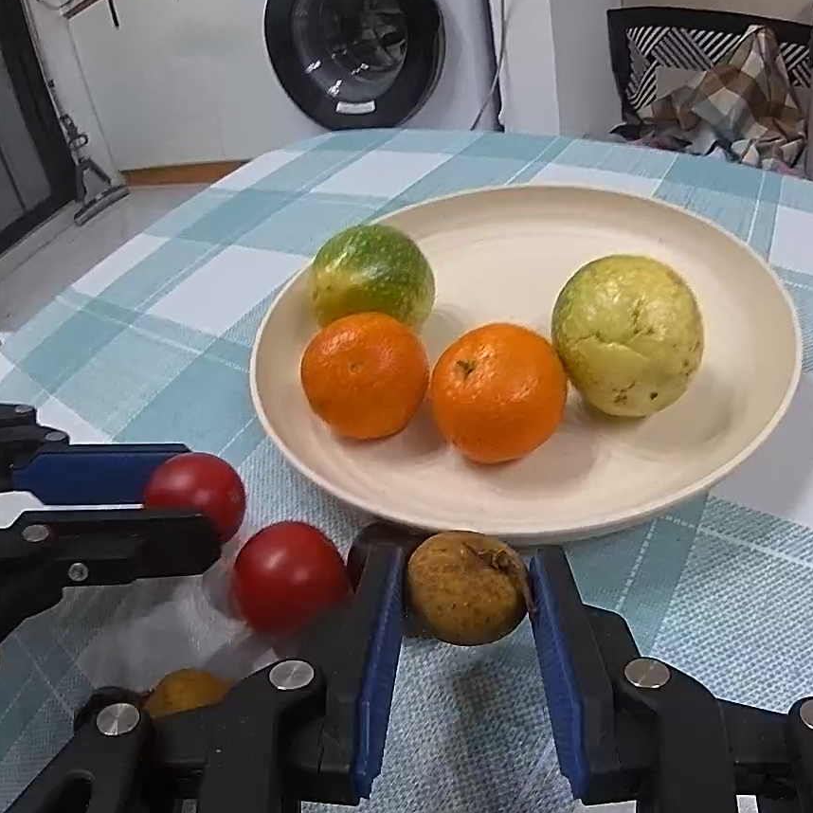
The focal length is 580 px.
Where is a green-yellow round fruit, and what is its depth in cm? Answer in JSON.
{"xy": [374, 276], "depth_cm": 19.3}
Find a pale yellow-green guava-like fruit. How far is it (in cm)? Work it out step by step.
Location: (628, 334)
Edge pixels: (596, 258), (663, 408)
Apparent size = √((663 - 596)² + (408 - 258)²) = 164 px
True size ≈ 4.8 cm
Distance = focal length · true size / apparent size = 580 · 4.8 / 164 = 17.0 cm
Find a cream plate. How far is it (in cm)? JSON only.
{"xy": [770, 328], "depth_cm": 18.4}
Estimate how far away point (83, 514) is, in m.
0.115
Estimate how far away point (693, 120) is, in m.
1.205
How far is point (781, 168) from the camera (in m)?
1.025
